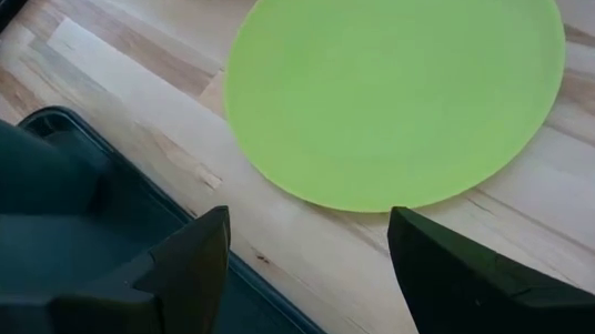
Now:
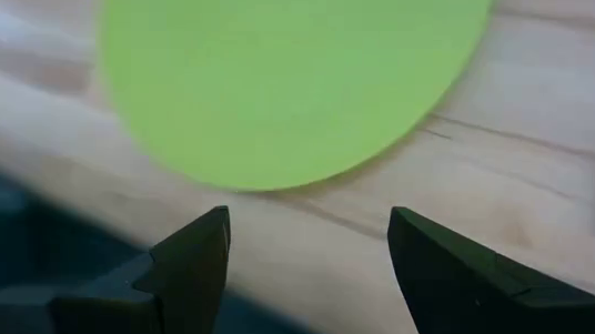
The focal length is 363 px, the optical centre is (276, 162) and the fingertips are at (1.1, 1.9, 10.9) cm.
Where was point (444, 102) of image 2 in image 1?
[490, 182]
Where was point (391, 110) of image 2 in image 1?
[446, 176]
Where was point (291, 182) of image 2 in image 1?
[346, 207]
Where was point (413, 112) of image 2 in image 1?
[464, 182]
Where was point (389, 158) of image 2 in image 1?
[434, 212]
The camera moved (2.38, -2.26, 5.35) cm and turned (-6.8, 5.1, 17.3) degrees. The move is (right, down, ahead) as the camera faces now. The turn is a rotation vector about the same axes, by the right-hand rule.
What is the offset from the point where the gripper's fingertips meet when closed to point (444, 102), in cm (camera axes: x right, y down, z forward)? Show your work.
Same point in image 1: (490, 182)
Lens distortion: small
With the camera's turn undone = (490, 182) rotated by (6.8, -5.1, -17.3) degrees = (441, 82)
Parallax in y = 82 - 102 = -20 px
Pixels from centre = 82 - 162 = -80 px
Depth = (focal length * move down - pixels from centre * move ahead) / parallax = (363 * (-2.26) - (-80) * 5.35) / (-20) = (-820.38 - (-428)) / (-20) = -392.38 / (-20) = 19.6 cm
Right of the camera = (x - centre x) * depth / focal length = (444 - 276) * 19.6 / 363 = 9.1 cm
Down from the camera = (y - centre y) * depth / focal length = (102 - 162) * 19.6 / 363 = -3.2 cm
From the fingertips = (right, down, depth) - fingertips = (9.1, -3.2, 19.6) - (1.1, 1.9, 10.9) = (8.0, -5.1, 8.7) cm
Is that point where the fingertips would close? no
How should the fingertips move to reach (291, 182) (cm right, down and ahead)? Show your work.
Same point in image 1: (346, 207)
Lens distortion: small
With the camera's turn undone = (346, 207) rotated by (6.8, -5.1, -17.3) degrees = (317, 146)
Parallax in y = 146 - 182 = -36 px
Pixels from centre = 146 - 162 = -16 px
Depth = (focal length * move down - pixels from centre * move ahead) / parallax = (363 * (-2.26) - (-16) * 5.35) / (-36) = (-820.38 - (-85.6)) / (-36) = -734.78 / (-36) = 20.4 cm
Right of the camera = (x - centre x) * depth / focal length = (291 - 276) * 20.4 / 363 = 0.8 cm
Down from the camera = (y - centre y) * depth / focal length = (182 - 162) * 20.4 / 363 = 1.1 cm
From the fingertips = (right, down, depth) - fingertips = (0.8, 1.1, 20.4) - (1.1, 1.9, 10.9) = (-0.3, -0.8, 9.5) cm
Is that point where the fingertips would close? no
